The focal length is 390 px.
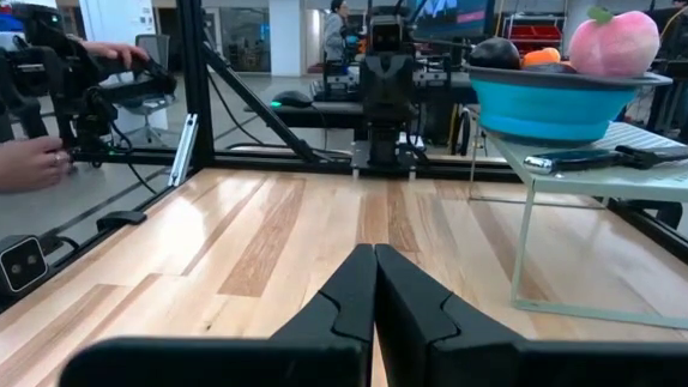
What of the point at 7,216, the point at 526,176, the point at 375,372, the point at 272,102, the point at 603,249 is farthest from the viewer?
the point at 7,216

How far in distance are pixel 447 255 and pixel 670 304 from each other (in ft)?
0.74

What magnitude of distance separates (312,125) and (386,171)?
426 millimetres

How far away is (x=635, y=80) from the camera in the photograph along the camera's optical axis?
0.36m

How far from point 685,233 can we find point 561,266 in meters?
0.21

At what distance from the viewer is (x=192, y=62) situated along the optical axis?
707 millimetres

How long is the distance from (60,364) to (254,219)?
292 mm

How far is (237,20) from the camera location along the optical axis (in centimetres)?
400.8

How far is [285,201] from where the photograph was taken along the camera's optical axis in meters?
0.63

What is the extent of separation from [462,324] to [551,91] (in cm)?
39.8

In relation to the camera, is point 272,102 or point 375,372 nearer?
point 375,372

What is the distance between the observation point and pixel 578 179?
12.96 inches

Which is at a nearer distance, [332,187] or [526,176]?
[526,176]

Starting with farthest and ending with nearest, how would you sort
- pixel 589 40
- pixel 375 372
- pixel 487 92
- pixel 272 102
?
pixel 272 102
pixel 487 92
pixel 589 40
pixel 375 372

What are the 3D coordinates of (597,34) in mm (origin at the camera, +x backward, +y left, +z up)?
(-387, -250, 158)

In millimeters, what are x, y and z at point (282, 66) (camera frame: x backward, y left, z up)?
(-4148, 658, 1350)

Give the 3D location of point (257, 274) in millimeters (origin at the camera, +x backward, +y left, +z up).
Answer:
(-426, 95, -89)

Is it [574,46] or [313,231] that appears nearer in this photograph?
[574,46]

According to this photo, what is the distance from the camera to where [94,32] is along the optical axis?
3.31 m

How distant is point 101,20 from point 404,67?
3759 millimetres

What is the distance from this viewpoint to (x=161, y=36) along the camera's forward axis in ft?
11.02

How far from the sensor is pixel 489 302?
39.3 cm

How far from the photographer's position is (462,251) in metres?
0.49
